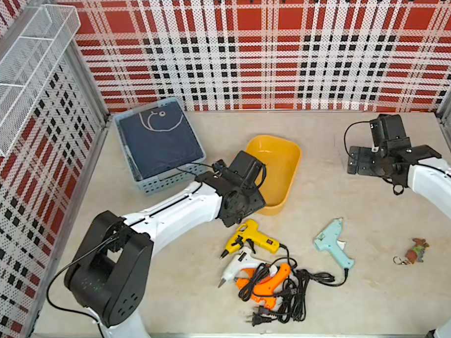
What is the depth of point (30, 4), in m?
0.89
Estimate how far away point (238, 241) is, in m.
0.91
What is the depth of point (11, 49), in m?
0.77
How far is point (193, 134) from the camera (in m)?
1.07
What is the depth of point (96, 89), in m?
1.20
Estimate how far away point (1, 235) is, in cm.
79.2
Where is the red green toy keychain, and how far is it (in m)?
(415, 254), 0.904 m
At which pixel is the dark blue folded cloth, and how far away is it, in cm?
(158, 139), 108.2 cm
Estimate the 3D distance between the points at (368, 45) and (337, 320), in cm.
76.7
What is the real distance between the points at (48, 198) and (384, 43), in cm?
104.9
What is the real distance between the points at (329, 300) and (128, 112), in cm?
80.8
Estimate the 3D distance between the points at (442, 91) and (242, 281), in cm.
89.8
